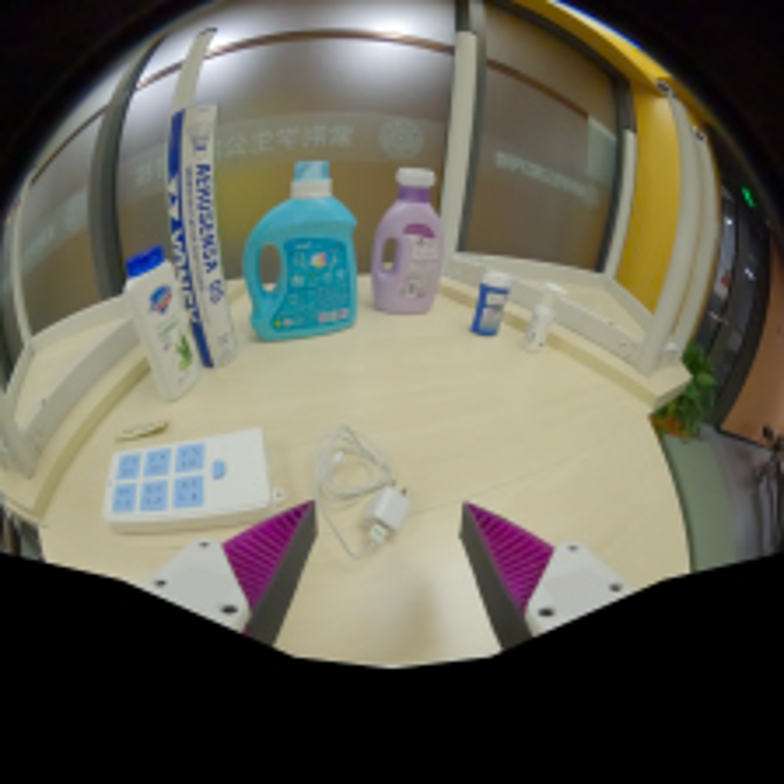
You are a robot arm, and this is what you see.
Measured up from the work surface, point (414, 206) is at 21 cm.
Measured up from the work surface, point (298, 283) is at 10 cm.
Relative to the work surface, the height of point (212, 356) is 2 cm.
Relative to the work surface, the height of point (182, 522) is 2 cm.
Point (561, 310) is 6 cm above the work surface.
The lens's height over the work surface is 26 cm.
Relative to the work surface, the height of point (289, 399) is 0 cm.
